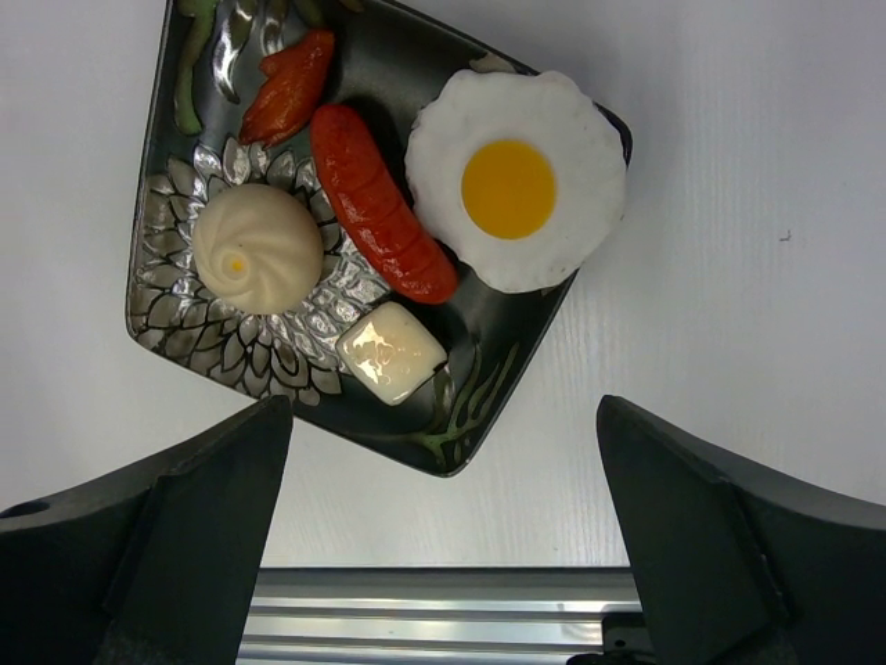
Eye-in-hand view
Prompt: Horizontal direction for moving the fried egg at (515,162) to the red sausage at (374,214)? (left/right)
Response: Left

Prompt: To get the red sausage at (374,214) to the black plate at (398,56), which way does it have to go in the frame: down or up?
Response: Up

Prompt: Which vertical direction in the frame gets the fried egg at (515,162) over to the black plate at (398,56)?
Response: Up

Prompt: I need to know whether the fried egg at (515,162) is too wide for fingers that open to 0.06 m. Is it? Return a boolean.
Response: True

